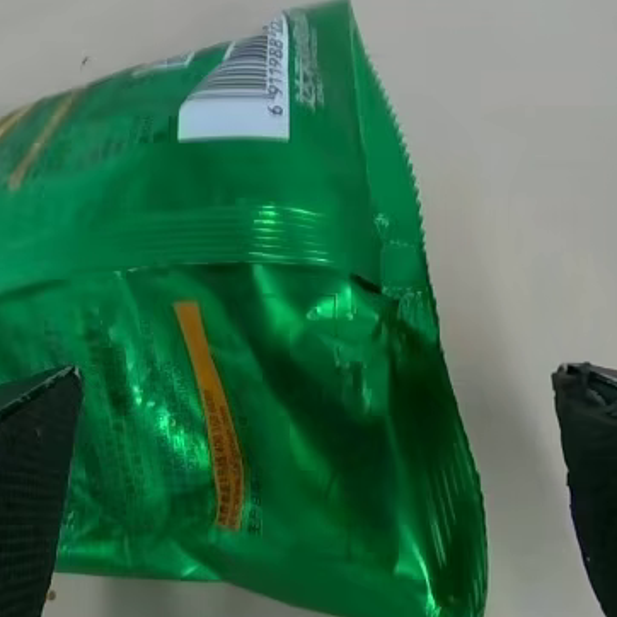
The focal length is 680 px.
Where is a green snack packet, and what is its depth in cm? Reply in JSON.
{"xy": [142, 317], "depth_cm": 11.1}
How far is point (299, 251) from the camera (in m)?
0.11
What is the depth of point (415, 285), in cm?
11.6
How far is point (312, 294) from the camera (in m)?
0.11
